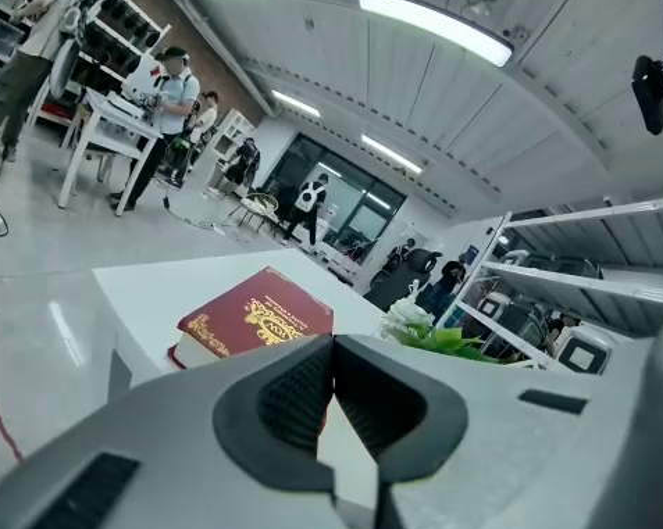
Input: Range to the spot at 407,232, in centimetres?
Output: It's roughly 429.4 centimetres from the lens.
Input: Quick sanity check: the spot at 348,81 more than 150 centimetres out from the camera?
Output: yes
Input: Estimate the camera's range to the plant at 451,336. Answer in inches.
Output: I'd estimate 10.8 inches.
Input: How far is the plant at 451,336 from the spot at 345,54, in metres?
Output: 3.193 metres
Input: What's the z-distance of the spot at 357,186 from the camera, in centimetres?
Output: Maybe 434.9 centimetres.
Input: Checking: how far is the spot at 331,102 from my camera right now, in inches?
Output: Close to 115.5 inches.
